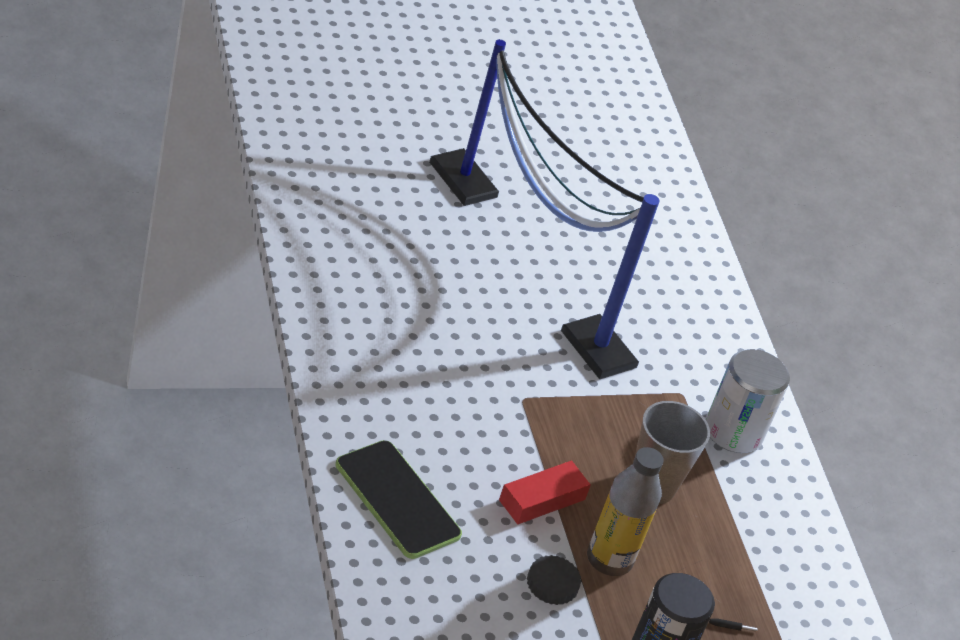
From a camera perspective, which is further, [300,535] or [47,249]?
[47,249]

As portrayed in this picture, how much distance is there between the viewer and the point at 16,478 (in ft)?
11.785

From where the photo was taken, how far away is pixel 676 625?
7.475 feet

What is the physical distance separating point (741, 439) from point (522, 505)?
30.8 cm

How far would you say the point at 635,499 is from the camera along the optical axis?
2372 mm

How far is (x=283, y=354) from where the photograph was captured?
2603mm

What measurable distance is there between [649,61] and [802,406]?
45.00 inches

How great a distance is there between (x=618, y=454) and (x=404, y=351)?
28.3cm

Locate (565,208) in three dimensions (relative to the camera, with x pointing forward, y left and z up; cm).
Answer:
(269.1, -10.4, 13.6)

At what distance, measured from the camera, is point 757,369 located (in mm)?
2583

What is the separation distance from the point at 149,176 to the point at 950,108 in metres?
1.822

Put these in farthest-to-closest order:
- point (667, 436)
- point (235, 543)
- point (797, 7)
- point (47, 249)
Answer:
point (797, 7) → point (47, 249) → point (235, 543) → point (667, 436)

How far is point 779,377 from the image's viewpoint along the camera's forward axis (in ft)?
8.470

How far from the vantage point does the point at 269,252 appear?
271.1 cm

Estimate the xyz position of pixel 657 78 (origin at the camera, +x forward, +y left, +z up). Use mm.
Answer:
(3135, -252, 342)

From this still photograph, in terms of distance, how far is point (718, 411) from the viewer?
8.569ft

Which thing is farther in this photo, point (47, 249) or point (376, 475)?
point (47, 249)
